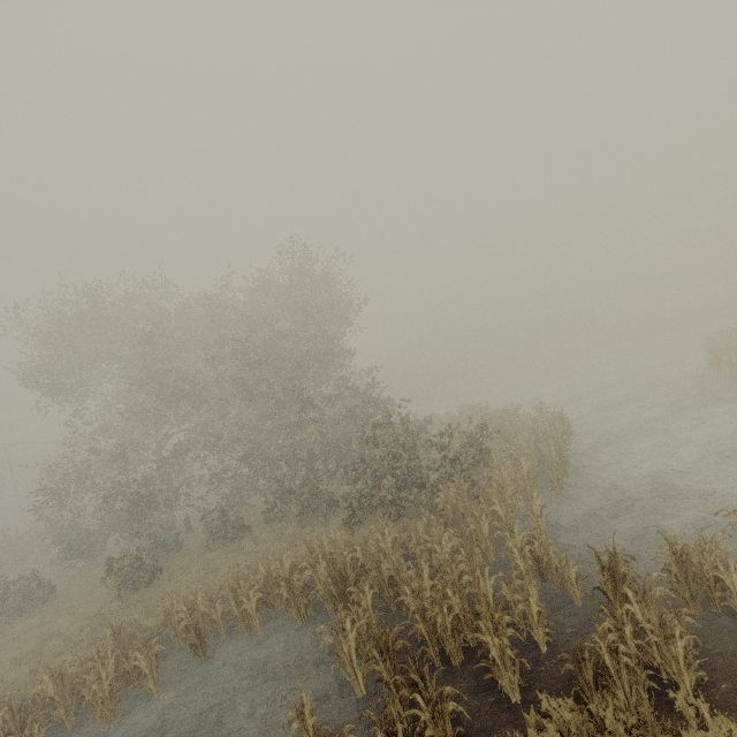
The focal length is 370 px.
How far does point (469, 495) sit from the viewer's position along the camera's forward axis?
1580 centimetres

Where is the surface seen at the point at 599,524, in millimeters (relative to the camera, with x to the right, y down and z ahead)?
(7455, 5038, 11898)

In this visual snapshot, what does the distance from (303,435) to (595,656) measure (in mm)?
14076

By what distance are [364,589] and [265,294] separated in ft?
61.7

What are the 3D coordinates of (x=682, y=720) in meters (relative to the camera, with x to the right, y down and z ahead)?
(5.01, 5.61, 5.88)

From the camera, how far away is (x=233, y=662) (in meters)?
10.9

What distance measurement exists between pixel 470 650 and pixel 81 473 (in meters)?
23.9

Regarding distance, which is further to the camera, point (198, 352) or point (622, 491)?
point (198, 352)

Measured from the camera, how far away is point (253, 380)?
19.5 meters

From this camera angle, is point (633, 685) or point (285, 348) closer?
point (633, 685)

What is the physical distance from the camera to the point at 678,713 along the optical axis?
19.6 ft

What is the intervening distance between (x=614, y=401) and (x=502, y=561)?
19432 millimetres

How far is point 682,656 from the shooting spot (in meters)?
6.16

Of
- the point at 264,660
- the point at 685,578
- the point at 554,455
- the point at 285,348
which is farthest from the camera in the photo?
the point at 285,348

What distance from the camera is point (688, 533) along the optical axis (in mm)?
10172

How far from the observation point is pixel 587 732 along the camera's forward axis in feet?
20.0

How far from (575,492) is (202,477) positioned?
65.6 feet

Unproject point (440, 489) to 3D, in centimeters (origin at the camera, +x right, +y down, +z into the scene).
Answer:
(299, 504, 1530)

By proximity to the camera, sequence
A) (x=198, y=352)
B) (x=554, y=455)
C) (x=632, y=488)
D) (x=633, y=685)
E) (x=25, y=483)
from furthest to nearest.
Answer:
(x=25, y=483) → (x=198, y=352) → (x=554, y=455) → (x=632, y=488) → (x=633, y=685)

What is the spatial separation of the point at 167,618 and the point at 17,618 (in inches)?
535

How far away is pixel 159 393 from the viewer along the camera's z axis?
763 inches

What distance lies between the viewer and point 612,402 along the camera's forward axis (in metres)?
25.5
